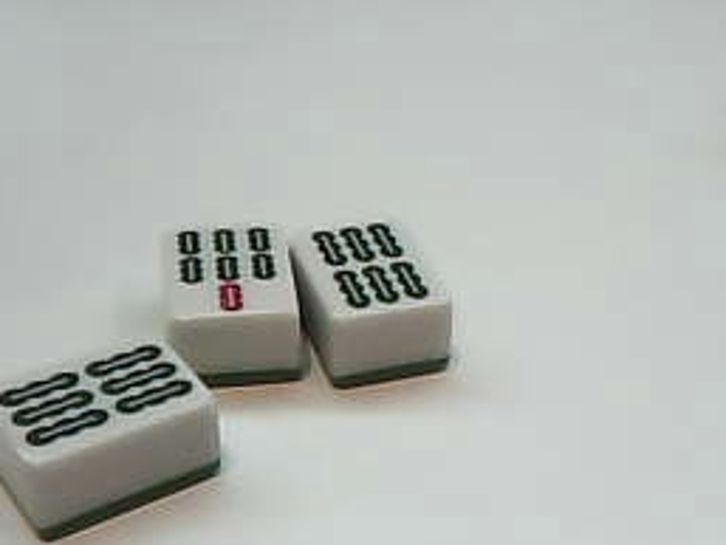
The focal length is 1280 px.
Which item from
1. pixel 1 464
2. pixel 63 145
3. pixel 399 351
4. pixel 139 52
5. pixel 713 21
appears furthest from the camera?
pixel 713 21

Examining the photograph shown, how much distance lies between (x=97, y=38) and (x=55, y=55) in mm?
20

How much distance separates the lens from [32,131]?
0.441m

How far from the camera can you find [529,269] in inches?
14.77

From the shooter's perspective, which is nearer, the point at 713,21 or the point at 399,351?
the point at 399,351

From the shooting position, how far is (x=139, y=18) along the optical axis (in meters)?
0.522

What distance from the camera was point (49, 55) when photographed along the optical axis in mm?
491

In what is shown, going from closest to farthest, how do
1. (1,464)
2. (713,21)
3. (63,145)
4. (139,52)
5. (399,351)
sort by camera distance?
1. (1,464)
2. (399,351)
3. (63,145)
4. (139,52)
5. (713,21)

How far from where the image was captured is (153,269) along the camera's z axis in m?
0.372

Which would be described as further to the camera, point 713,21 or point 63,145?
point 713,21

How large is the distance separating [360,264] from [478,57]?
7.53 inches

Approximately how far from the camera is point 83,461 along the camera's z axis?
276mm

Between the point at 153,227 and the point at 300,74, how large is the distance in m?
0.116

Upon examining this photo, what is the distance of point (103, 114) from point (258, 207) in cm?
8.1

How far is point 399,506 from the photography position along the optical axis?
0.290 metres

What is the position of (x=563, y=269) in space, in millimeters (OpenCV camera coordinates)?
(59, -1, 375)

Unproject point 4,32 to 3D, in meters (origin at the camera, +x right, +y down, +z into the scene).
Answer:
(-0.133, -0.089, 0.507)

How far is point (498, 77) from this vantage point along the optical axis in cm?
48.8

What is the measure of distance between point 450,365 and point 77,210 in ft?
0.433

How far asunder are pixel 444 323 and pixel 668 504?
74 mm

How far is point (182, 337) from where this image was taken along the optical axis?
1.042 ft

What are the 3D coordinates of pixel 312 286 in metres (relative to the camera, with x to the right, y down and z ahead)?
(-0.013, 0.004, 0.327)
